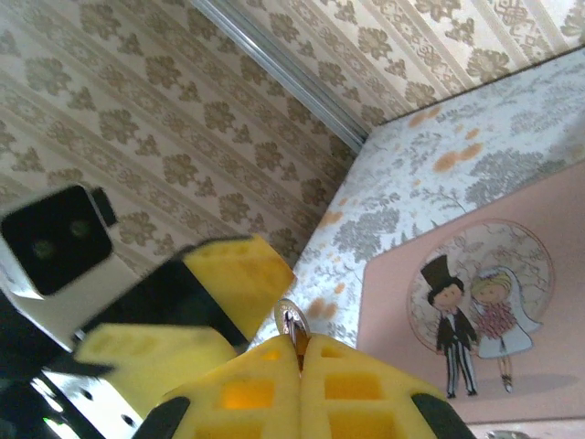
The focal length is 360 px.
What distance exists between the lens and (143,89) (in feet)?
2.257

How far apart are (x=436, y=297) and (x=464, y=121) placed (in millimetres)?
376

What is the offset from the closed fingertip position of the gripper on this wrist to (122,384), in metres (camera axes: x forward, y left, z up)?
(0.018, 0.055, -0.016)

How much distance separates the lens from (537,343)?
21.7 cm

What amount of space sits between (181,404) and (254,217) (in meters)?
0.727

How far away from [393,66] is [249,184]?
37.1 centimetres

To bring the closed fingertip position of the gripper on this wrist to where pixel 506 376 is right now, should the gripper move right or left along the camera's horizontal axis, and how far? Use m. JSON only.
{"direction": "right", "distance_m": 0.130}

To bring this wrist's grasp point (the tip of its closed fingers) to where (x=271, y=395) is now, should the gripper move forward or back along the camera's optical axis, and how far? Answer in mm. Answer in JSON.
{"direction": "back", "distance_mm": 25}

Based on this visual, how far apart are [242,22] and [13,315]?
2.383 feet

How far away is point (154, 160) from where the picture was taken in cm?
69.5

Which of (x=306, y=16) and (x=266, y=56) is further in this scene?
(x=266, y=56)

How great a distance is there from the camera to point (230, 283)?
180 mm

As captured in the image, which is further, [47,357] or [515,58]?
[515,58]

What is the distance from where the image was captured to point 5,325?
194 mm

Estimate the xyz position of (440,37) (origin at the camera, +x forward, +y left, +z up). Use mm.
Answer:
(563, -231, 288)

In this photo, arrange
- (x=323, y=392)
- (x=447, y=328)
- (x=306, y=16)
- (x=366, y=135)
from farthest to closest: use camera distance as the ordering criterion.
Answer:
(x=366, y=135), (x=306, y=16), (x=447, y=328), (x=323, y=392)

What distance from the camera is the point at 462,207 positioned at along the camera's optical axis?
45.7 cm

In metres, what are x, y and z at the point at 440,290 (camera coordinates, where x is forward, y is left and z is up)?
(0.298, -0.121, -0.060)

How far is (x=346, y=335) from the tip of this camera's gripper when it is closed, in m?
0.419

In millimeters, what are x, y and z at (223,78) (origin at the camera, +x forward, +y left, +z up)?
(759, 153, 301)

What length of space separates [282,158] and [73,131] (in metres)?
0.413

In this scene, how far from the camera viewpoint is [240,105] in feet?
2.540

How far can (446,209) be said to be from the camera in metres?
0.477

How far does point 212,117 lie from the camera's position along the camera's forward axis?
0.747 meters

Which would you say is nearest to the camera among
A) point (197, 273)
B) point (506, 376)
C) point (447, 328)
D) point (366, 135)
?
point (197, 273)

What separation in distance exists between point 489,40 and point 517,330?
470 millimetres

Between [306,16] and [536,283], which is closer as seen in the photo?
[536,283]
